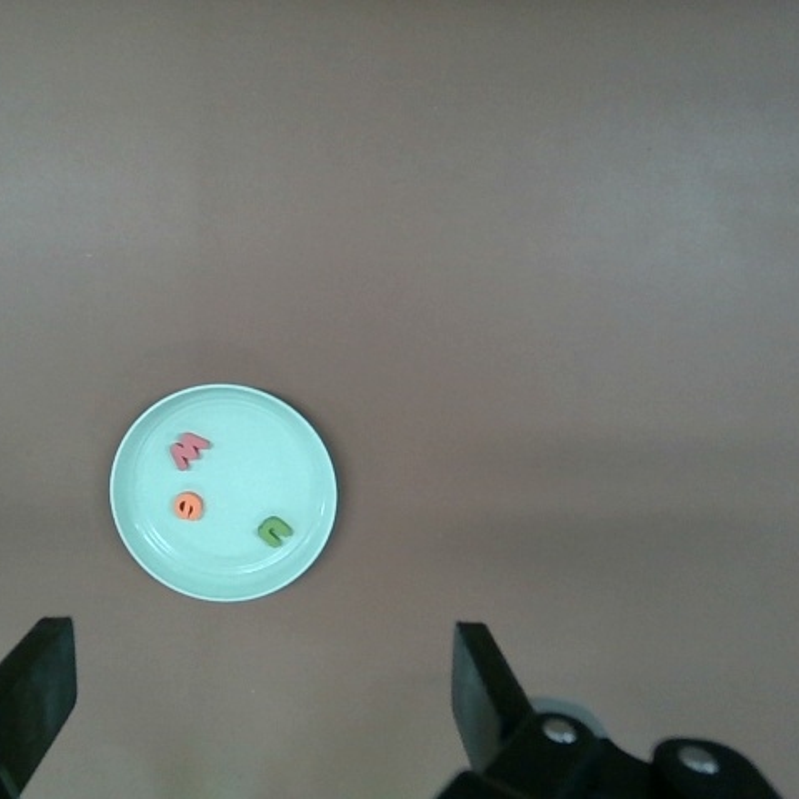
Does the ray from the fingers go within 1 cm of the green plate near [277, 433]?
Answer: No
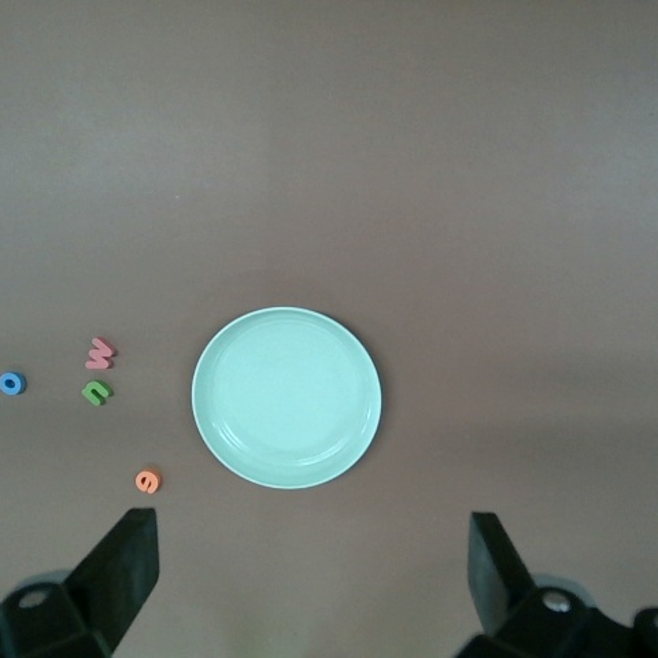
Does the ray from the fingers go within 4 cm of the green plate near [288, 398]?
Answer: No
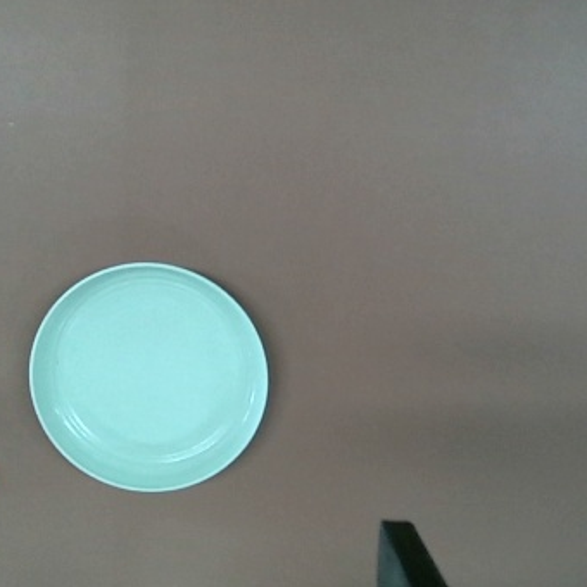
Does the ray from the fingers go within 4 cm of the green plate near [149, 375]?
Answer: No
